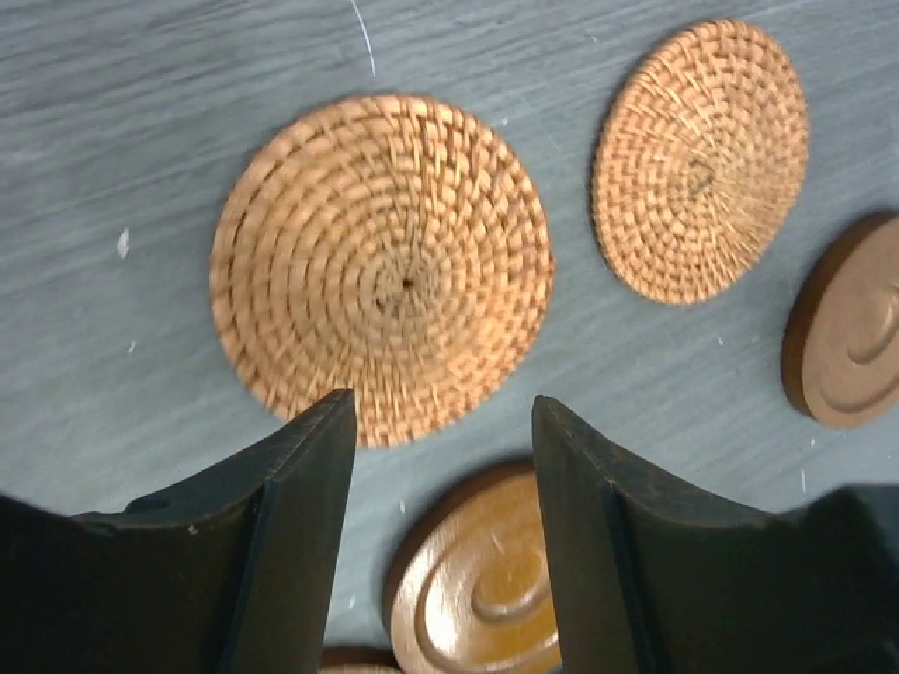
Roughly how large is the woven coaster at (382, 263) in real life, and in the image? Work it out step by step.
Actual span ~ 10.3 cm
Edge pixels: (224, 346), (534, 191)
Span in pixels = sqrt((534 - 224)**2 + (346 - 191)**2) = 347 px
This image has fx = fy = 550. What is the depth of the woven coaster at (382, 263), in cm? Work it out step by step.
Depth = focal length * actual span / span in pixels = 550 * 10.3 / 347 = 16.3 cm
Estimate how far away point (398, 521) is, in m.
0.201
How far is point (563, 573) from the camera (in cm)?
10.3
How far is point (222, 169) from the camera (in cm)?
14.2
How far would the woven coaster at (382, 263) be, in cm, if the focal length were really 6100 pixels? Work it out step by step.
Depth = focal length * actual span / span in pixels = 6100 * 10.3 / 347 = 181.1 cm
